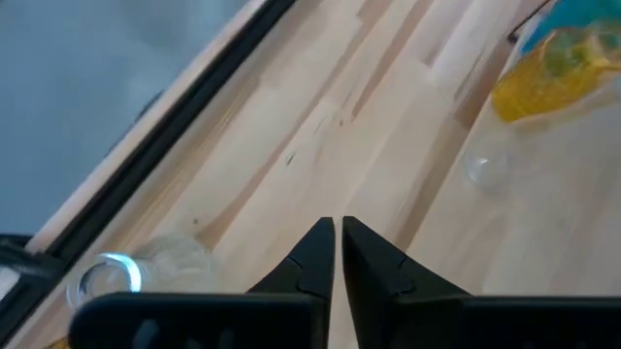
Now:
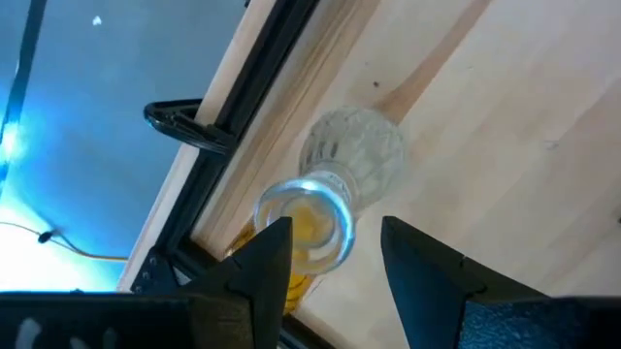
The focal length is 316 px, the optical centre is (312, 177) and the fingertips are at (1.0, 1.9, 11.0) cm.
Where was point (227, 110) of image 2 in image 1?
[62, 239]
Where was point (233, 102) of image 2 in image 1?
[68, 233]
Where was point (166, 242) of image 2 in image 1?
out of view
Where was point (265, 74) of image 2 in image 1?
[99, 217]
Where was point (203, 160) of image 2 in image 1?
[22, 287]
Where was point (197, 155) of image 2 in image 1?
[17, 280]
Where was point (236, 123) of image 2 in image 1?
[68, 251]
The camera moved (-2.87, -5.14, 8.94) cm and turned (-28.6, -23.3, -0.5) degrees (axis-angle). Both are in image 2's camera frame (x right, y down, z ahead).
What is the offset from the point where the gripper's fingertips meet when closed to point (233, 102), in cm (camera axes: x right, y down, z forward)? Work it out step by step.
Same point in image 1: (68, 233)
Lens distortion: small
Corrected for the turn = (68, 233) rotated by (28.6, 23.3, 0.5) degrees = (228, 72)
Disparity in y = 72 - 102 = -30 px
Pixels from centre = 72 - 177 = -105 px
Depth = (focal length · move down - pixels from centre · move ahead) / disparity = (316 · (-5.14) - (-105) · 8.94) / (-30) = (-1624.24 - (-938.7)) / (-30) = -685.54 / (-30) = 22.9 cm
Right of the camera = (x - centre x) · depth / focal length = (233 - 312) · 22.9 / 316 = -5.7 cm
Down from the camera = (y - centre y) · depth / focal length = (102 - 177) · 22.9 / 316 = -5.4 cm
From the fingertips = (right, down, depth) - fingertips = (-5.7, -5.4, 22.9) - (1.0, 1.9, 11.0) = (-6.7, -7.3, 11.9) cm
Would the fingertips close on that exact spot? no
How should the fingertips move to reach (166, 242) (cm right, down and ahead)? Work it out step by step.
Same point in image 1: out of view, so can't triangulate
Estimated depth ≈ 28.6 cm
Right of the camera ≈ -13.4 cm
Down from the camera ≈ 6.0 cm
From the fingertips = (right, down, depth) - fingertips = (-13.4, 6.0, 28.6) - (1.0, 1.9, 11.0) = (-14.4, 4.1, 17.6) cm
Would the fingertips close on that exact spot? no
